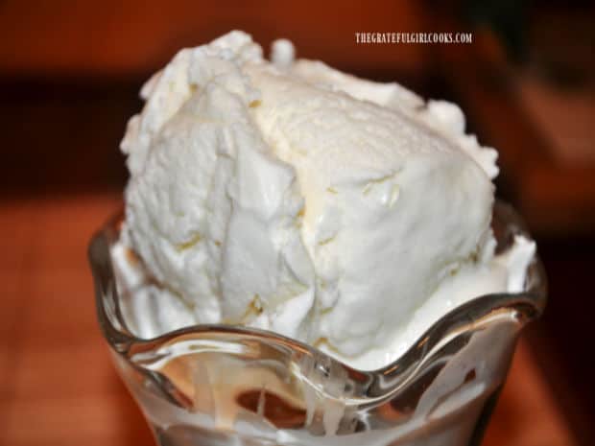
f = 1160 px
At its longest, the scoop of vanilla ice cream measures roughly eight centimetres.
Judging by eye, the scoop of vanilla ice cream is twenty-one centimetres from the camera.
